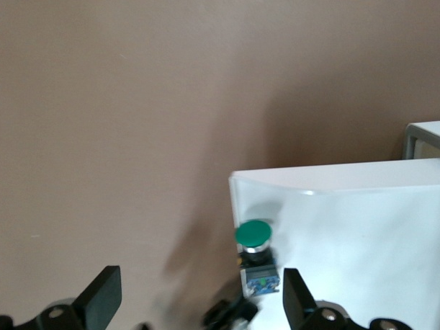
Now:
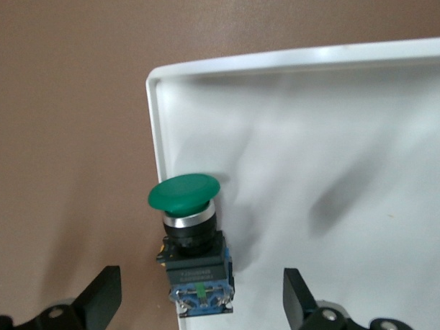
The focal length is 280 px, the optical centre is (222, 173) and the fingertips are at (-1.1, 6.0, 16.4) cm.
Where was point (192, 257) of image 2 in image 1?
[258, 265]
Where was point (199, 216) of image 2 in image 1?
[261, 247]
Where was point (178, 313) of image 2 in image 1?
[250, 294]
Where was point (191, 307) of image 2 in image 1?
[257, 290]
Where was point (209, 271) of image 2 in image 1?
[268, 272]
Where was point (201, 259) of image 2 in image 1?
[263, 266]
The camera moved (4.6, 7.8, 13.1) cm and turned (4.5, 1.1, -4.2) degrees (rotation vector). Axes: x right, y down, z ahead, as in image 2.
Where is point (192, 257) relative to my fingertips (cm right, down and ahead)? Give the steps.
Match in image 1: (258, 265)
Lens distortion: small
Corrected for the turn = (258, 265) rotated by (-4.5, -1.1, 4.2) degrees = (246, 292)
Disparity in x = 246 - 192 = 54 px
Pixels from centre = 246 - 222 = 24 px
Depth = (focal length * move right - pixels from centre * move ahead) / disparity = (280 * 4.6 - 24 * 13.1) / 54 = (1288 - 314.4) / 54 = 973.6 / 54 = 18.0 cm
Right of the camera = (x - centre x) * depth / focal length = (192 - 222) * 18.0 / 280 = -1.9 cm
Down from the camera = (y - centre y) * depth / focal length = (257 - 173) * 18.0 / 280 = 5.4 cm
Offset = (right, down, depth) - fingertips = (-1.9, 5.4, 18.0) - (-1.1, 6.0, 16.4) = (-0.8, -0.6, 1.6) cm
Between the fingers? no
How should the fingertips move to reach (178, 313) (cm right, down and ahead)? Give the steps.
Match in image 1: (250, 294)
Lens distortion: small
Corrected for the turn = (250, 294) rotated by (-4.5, -1.1, 4.2) degrees = (235, 322)
Disparity in x = 235 - 178 = 57 px
Pixels from centre = 235 - 222 = 13 px
Depth = (focal length * move right - pixels from centre * move ahead) / disparity = (280 * 4.6 - 13 * 13.1) / 57 = (1288 - 170.3) / 57 = 1117.7 / 57 = 19.6 cm
Right of the camera = (x - centre x) * depth / focal length = (178 - 222) * 19.6 / 280 = -3.1 cm
Down from the camera = (y - centre y) * depth / focal length = (313 - 173) * 19.6 / 280 = 9.8 cm
Offset = (right, down, depth) - fingertips = (-3.1, 9.8, 19.6) - (-1.1, 6.0, 16.4) = (-2.0, 3.8, 3.2) cm
Between the fingers? no
